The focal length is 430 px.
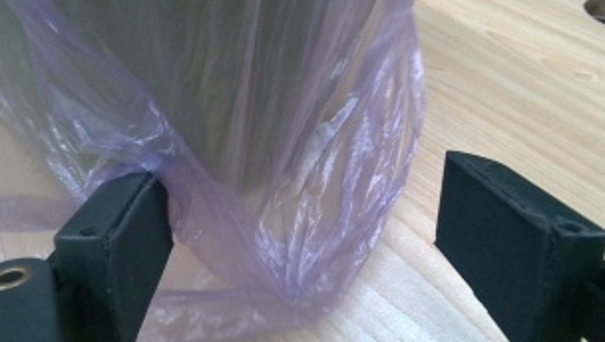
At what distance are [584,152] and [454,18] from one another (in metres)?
0.127

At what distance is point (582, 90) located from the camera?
10.22 inches

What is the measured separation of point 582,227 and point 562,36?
0.915ft

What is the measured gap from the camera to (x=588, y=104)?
252mm

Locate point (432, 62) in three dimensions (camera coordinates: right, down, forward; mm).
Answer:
(78, -66, 267)

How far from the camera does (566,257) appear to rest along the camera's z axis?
7.0 centimetres

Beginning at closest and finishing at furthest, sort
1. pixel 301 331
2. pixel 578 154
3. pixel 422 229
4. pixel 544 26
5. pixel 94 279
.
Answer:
pixel 94 279 < pixel 301 331 < pixel 422 229 < pixel 578 154 < pixel 544 26

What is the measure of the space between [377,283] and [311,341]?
34 mm

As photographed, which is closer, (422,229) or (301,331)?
(301,331)

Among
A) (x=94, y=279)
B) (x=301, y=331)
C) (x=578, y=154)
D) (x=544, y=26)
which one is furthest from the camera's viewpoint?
(x=544, y=26)

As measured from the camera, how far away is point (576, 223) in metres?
0.071

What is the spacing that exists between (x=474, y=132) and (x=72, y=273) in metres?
0.208

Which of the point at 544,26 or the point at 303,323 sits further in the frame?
the point at 544,26

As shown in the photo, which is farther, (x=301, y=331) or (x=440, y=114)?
(x=440, y=114)

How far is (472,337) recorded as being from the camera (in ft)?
0.522

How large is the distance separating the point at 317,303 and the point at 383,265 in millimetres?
32

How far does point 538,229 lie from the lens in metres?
0.073

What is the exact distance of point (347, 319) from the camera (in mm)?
159

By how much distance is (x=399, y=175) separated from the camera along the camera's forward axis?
0.199 metres

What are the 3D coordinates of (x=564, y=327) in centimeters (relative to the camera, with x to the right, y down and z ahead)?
(4.2, 2.5, 7.5)

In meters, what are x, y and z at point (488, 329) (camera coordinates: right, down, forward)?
(0.065, 0.056, 0.162)

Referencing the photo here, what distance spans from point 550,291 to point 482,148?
16.0 cm

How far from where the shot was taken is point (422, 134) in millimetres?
224
